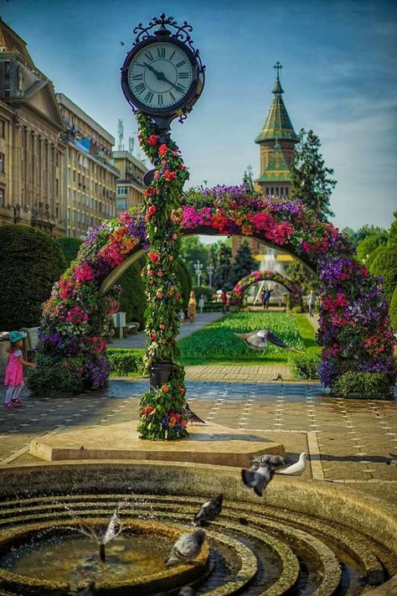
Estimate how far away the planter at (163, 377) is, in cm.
973.4
